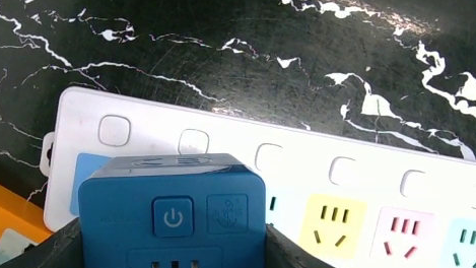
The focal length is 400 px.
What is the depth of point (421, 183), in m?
0.22
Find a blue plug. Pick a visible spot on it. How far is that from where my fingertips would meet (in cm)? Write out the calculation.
Where the fingertips would meet: pixel (177, 232), depth: about 14.9 cm
Blue plug: pixel (173, 223), depth: about 12.3 cm
Forward = object depth - fingertip depth = 12.3 - 14.9 = -2.6 cm
Right of the fingertips: about -0.1 cm
Down from the fingertips: about -0.6 cm
Distance = sqrt(forward^2 + right^2 + down^2) = sqrt((-2.6)^2 + (-0.1)^2 + (-0.6)^2) = 2.7 cm
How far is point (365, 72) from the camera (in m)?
0.24
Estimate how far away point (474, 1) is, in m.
0.24
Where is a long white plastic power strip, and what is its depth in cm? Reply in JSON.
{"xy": [407, 218], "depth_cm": 22.1}
